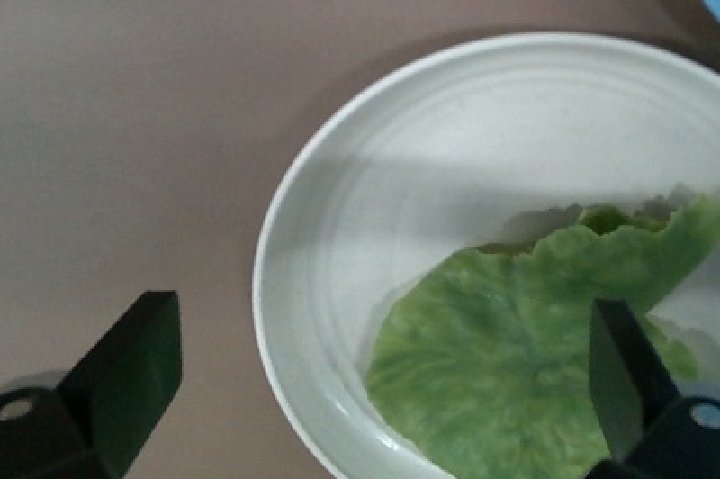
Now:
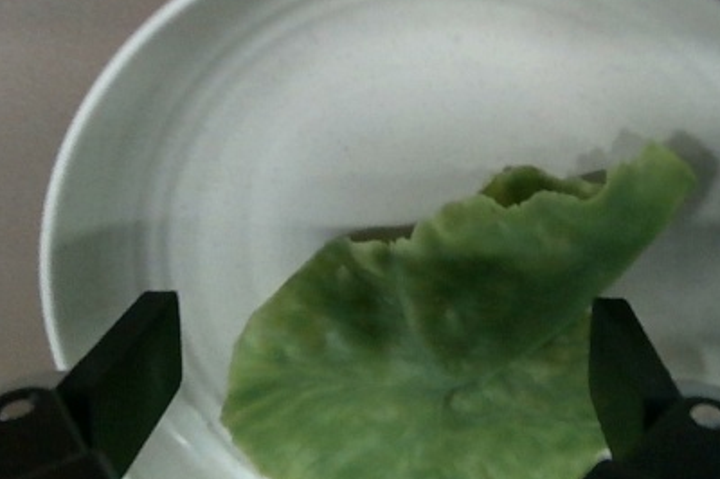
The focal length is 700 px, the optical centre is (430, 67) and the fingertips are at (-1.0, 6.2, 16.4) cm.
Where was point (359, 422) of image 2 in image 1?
[461, 389]
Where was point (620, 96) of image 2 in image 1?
[679, 159]
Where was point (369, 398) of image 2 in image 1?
[473, 371]
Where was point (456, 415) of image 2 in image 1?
[539, 386]
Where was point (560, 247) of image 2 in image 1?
[634, 265]
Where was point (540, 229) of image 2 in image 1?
[621, 252]
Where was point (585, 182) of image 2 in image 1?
[652, 220]
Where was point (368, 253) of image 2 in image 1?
[493, 261]
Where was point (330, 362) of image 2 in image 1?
[452, 341]
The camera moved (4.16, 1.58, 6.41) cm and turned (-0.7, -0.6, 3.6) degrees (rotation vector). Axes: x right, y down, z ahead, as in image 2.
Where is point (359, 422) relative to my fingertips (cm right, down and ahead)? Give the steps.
Same point in image 1: (461, 389)
Lens distortion: small
Corrected for the turn = (461, 389) rotated by (0.7, 0.6, -3.6) degrees = (488, 376)
Disparity in x = 488 - 359 = 129 px
Pixels from centre = 488 - 430 = 58 px
Depth = (focal length * move right - pixels from centre * move ahead) / disparity = (700 * 4.16 - 58 * 6.41) / 129 = (2912 - 371.78) / 129 = 2540.22 / 129 = 19.7 cm
Right of the camera = (x - centre x) * depth / focal length = (359 - 430) * 19.7 / 700 = -2.0 cm
Down from the camera = (y - centre y) * depth / focal length = (422 - 67) * 19.7 / 700 = 10.0 cm
Offset = (right, down, depth) - fingertips = (-2.0, 10.0, 19.7) - (-1.0, 6.2, 16.4) = (-1.0, 3.8, 3.3) cm
Would closing now pinch that exact spot? no
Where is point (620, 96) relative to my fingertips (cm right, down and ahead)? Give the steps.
Same point in image 1: (679, 159)
Lens distortion: small
Corrected for the turn = (679, 159) rotated by (0.7, 0.6, -3.6) degrees = (692, 135)
Disparity in x = 692 - 620 = 72 px
Pixels from centre = 692 - 430 = 262 px
Depth = (focal length * move right - pixels from centre * move ahead) / disparity = (700 * 4.16 - 262 * 6.41) / 72 = (2912 - 1679.42) / 72 = 1232.58 / 72 = 17.1 cm
Right of the camera = (x - centre x) * depth / focal length = (620 - 430) * 17.1 / 700 = 4.6 cm
Down from the camera = (y - centre y) * depth / focal length = (96 - 67) * 17.1 / 700 = 0.7 cm
Offset = (right, down, depth) - fingertips = (4.6, 0.7, 17.1) - (-1.0, 6.2, 16.4) = (5.6, -5.5, 0.7) cm
Would closing now pinch that exact spot? no
